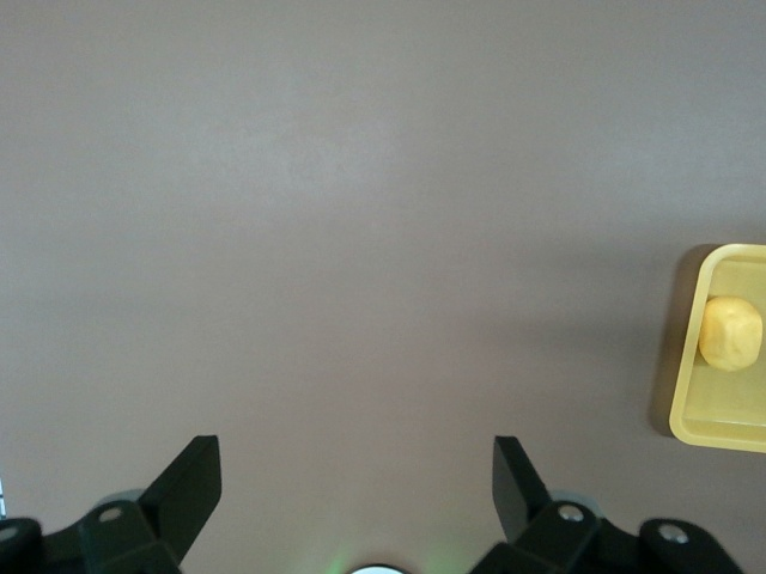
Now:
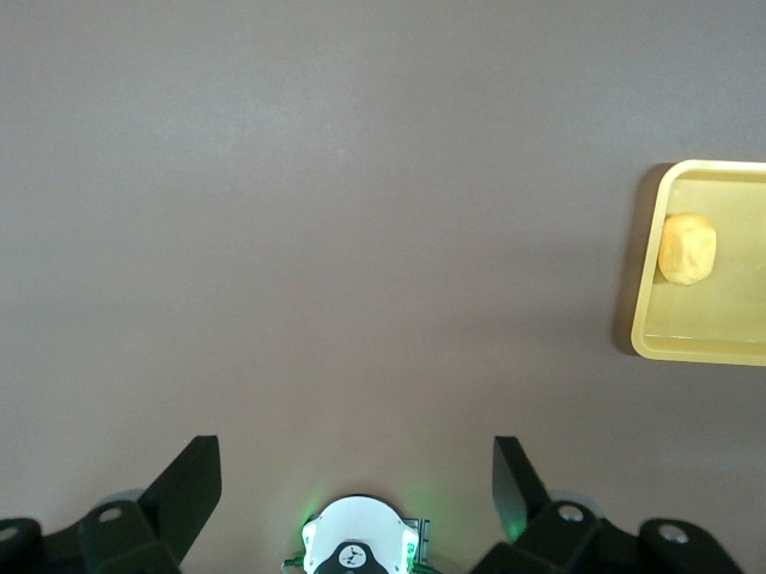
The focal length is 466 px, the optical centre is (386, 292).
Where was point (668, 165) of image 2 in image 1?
[712, 247]
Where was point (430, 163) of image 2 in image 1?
[464, 237]
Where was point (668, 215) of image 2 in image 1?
[710, 297]
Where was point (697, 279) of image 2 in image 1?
[741, 366]
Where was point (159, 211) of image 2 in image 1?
[196, 273]
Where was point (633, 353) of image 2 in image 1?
[672, 436]
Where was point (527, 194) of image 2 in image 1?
[562, 271]
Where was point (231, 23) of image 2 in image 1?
[274, 99]
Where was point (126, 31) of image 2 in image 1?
[174, 105]
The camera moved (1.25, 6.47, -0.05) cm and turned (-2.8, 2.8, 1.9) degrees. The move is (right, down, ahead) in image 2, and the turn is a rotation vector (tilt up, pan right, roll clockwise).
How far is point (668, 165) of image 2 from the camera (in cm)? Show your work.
Match in image 1: (712, 247)
Lens distortion: small
Corrected for the turn = (712, 247) rotated by (2.8, -2.8, -1.9) degrees = (679, 216)
Shift in y = 216 - 165 = 51 px
Pixels from centre = 216 - 292 = -76 px
Depth = (focal length × move down - pixels from centre × move ahead) / shift = (466 × 6.47 - (-76) × (-0.05)) / 51 = (3015.02 - 3.8) / 51 = 3011.22 / 51 = 59.0 cm
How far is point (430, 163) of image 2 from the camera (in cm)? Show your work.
Match in image 1: (464, 237)
Lens distortion: small
Corrected for the turn = (464, 237) rotated by (2.8, -2.8, -1.9) degrees = (439, 212)
Shift in y = 212 - 163 = 49 px
Pixels from centre = 212 - 292 = -80 px
Depth = (focal length × move down - pixels from centre × move ahead) / shift = (466 × 6.47 - (-80) × (-0.05)) / 49 = (3015.02 - 4) / 49 = 3011.02 / 49 = 61.4 cm
